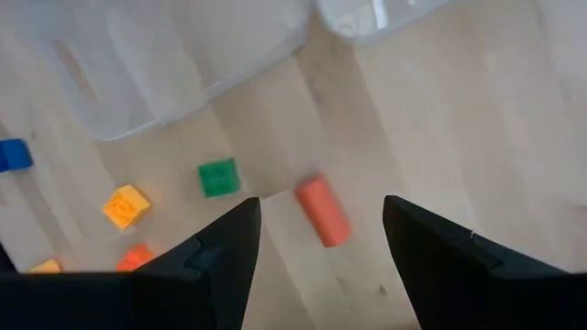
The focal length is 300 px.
If a marble started at the yellow block at column 127, row 205 and rolled straight toward the right edge of the photo, would it cross the photo's centre line?
(a) yes
(b) no
a
To bring the green block at column 218, row 175 within the gripper's grasp, should the gripper travel toward the camera image's right side?
(a) yes
(b) no
b
If a scanner moves across this frame left to right, which of the yellow block at column 127, row 205 or the green block at column 218, row 175 gets scanned earlier?
(a) the green block
(b) the yellow block
b
